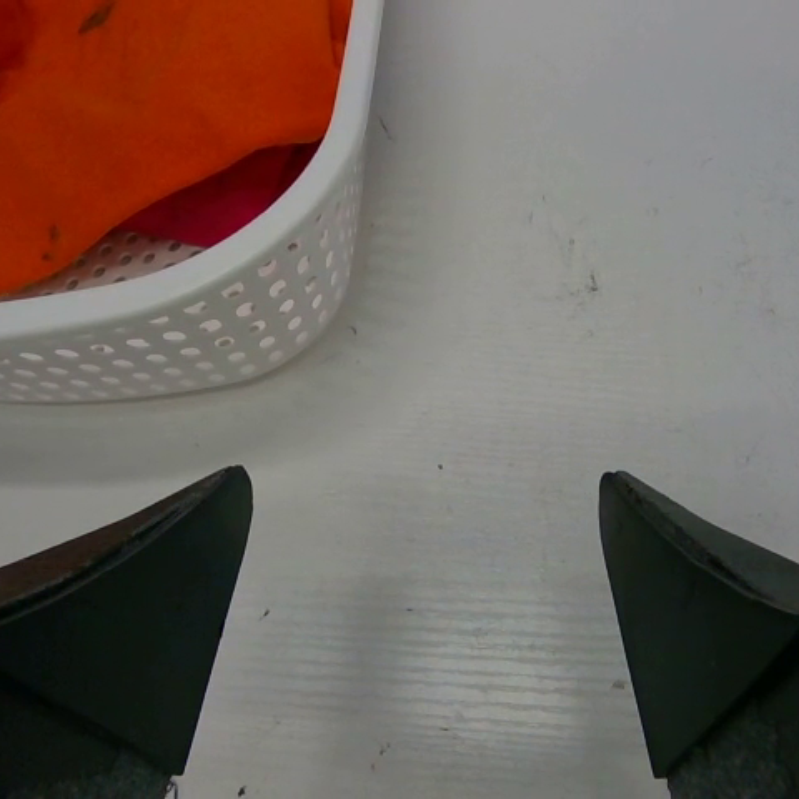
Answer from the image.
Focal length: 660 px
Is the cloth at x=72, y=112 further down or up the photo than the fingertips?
Up

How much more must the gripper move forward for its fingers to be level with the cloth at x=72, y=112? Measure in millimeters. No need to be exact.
179

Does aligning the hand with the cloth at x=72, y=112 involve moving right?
No

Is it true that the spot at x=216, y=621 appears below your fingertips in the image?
Yes

